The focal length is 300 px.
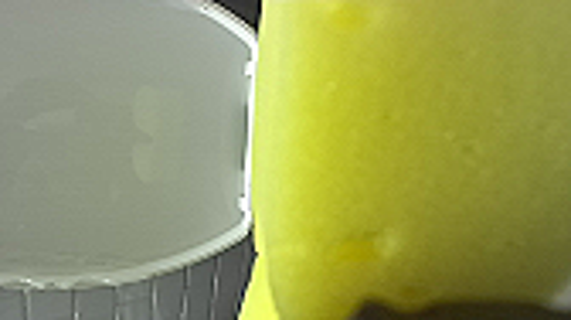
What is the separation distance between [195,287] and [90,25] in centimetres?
67.1

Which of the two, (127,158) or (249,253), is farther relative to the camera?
(249,253)

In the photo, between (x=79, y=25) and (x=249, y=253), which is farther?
(x=249, y=253)

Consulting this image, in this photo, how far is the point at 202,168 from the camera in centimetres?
40.9

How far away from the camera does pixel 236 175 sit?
0.42 m

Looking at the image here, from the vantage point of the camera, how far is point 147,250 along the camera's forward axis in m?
0.39

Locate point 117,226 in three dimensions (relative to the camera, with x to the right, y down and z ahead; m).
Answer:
(-0.201, 0.080, 0.371)

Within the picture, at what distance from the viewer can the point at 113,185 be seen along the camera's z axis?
367 mm

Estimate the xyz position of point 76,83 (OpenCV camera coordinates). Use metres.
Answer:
(-0.234, -0.092, 0.343)

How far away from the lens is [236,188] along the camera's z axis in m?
0.43

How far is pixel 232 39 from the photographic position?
0.40 m

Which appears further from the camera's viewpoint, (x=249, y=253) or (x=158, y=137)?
(x=249, y=253)

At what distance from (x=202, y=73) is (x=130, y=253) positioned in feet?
0.82

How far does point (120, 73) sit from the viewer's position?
0.36 meters

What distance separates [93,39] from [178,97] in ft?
0.37

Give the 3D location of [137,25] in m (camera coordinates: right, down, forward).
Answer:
(-0.172, -0.169, 0.364)

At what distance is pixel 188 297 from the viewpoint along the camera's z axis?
0.79 metres

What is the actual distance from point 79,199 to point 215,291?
584 mm

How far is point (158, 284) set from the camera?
73.5cm

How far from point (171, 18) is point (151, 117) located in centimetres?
12.8

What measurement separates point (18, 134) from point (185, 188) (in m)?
0.19
